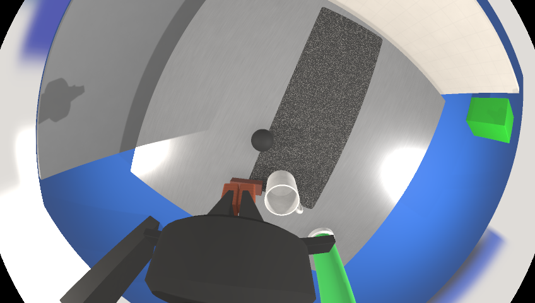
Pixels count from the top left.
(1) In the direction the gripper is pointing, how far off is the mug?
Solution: 25.3 centimeters along the approach axis.
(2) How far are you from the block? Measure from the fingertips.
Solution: roughly 34.9 centimeters
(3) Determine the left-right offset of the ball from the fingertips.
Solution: Roughly 1.8 centimeters to the right.
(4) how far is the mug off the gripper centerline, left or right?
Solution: Looks like 7.0 centimeters to the right.
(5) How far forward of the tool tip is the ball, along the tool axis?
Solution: The ball is 26.5 centimeters ahead.
